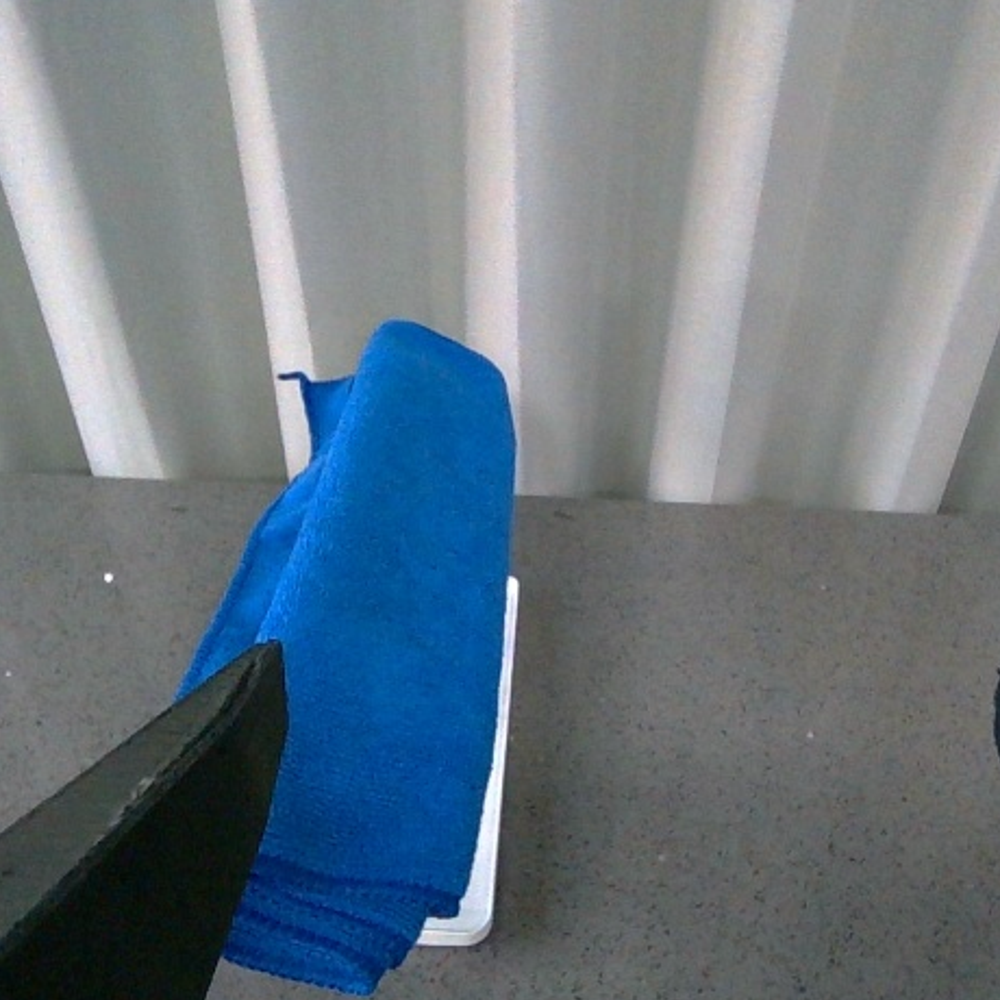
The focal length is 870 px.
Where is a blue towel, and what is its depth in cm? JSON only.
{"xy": [372, 566], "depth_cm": 32.6}
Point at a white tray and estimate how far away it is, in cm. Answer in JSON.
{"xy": [459, 935], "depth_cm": 36.4}
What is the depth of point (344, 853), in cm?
23.0
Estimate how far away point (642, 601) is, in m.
0.571
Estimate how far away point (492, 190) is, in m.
0.551
